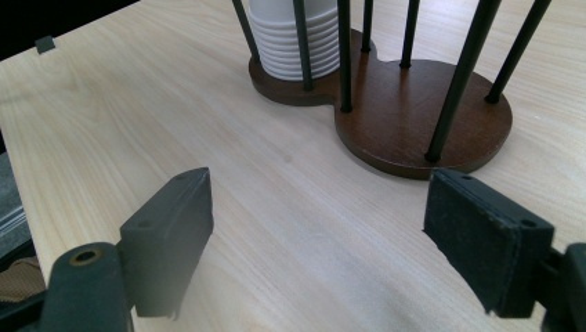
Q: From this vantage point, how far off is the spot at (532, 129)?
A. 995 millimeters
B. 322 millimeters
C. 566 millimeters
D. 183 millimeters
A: D
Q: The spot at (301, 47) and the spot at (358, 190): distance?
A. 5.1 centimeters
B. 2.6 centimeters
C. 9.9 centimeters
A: C
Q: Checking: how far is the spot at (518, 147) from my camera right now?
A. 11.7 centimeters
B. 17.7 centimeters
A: B
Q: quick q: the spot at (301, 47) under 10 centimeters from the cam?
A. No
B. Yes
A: A
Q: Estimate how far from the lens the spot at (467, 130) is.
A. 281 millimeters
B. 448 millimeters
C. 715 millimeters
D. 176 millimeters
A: D
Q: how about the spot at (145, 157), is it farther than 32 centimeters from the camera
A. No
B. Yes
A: A
